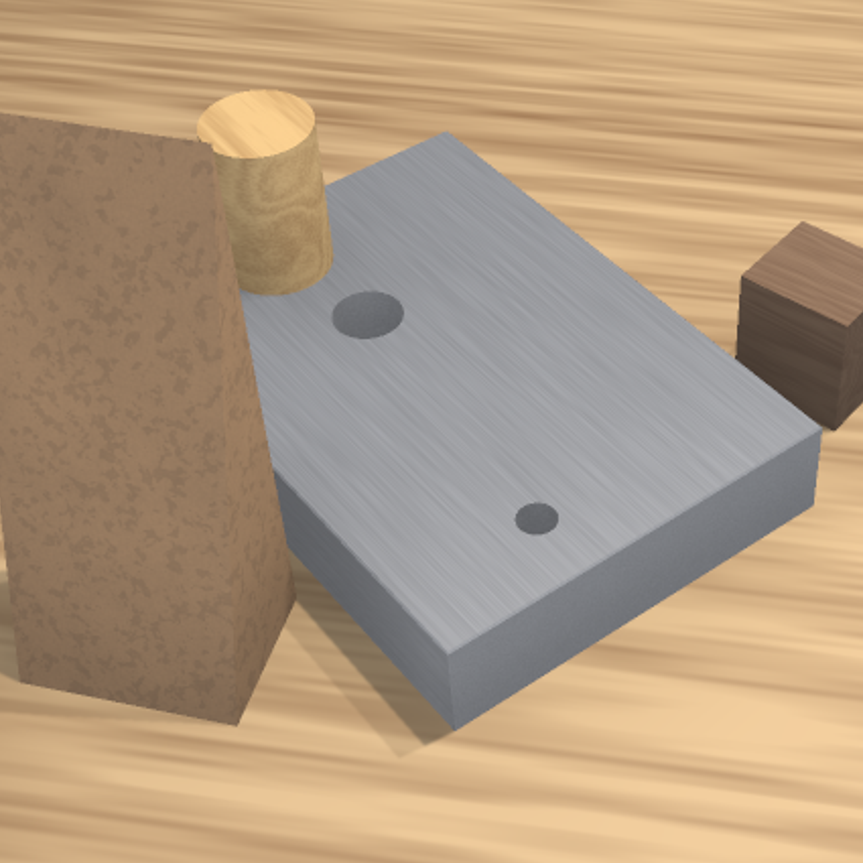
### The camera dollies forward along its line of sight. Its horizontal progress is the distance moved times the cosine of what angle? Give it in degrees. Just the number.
44

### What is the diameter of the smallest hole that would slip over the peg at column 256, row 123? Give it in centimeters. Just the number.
2.8

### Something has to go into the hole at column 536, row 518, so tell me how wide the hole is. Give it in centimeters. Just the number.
1.0

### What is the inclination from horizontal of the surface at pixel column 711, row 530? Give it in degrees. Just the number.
90

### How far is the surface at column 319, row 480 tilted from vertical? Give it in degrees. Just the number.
90

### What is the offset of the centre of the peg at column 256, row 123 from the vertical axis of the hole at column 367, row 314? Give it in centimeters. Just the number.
3.3

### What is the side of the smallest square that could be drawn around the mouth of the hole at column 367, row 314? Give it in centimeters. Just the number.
1.8

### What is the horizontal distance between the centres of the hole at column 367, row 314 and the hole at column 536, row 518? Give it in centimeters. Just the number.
8.1

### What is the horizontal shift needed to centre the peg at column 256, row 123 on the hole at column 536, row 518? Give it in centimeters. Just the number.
11.2

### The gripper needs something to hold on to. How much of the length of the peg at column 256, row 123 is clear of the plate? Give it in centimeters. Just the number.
4.2

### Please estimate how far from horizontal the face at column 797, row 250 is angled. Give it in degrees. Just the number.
0

